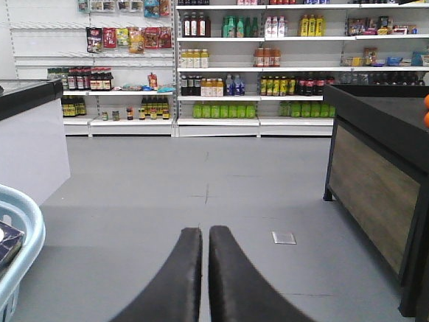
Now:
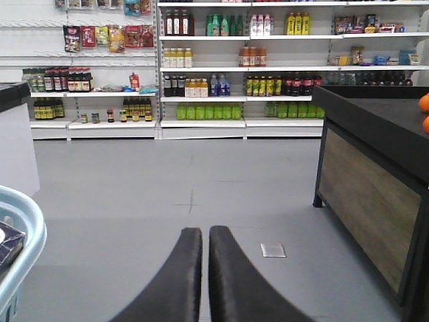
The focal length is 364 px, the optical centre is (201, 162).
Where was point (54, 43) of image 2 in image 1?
[77, 44]
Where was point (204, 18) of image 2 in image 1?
[220, 20]
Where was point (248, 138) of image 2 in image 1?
[261, 136]
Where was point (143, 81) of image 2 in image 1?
[161, 80]
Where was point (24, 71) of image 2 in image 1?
[49, 70]
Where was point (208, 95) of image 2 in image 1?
[224, 94]
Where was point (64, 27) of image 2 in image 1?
[87, 29]
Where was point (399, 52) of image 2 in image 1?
[411, 53]
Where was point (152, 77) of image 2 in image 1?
[169, 77]
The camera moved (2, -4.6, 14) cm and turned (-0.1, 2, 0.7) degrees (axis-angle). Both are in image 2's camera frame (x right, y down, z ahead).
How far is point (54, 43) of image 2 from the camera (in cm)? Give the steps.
Match in image 1: (77, 44)
Lens distortion: small
With the camera's turn undone = (77, 44) rotated by (0.1, -2, -0.7) degrees = (61, 43)
Shift in x = 61 − 54 = 7 px, too small to triangulate
Depth by eye ≈ 388.2 cm
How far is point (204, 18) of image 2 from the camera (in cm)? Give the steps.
Match in image 1: (220, 20)
Lens distortion: small
With the camera's turn undone = (220, 20) rotated by (0.1, -2, -0.7) degrees = (206, 19)
Shift in x = 206 − 204 = 2 px, too small to triangulate
Depth by eye ≈ 378.1 cm
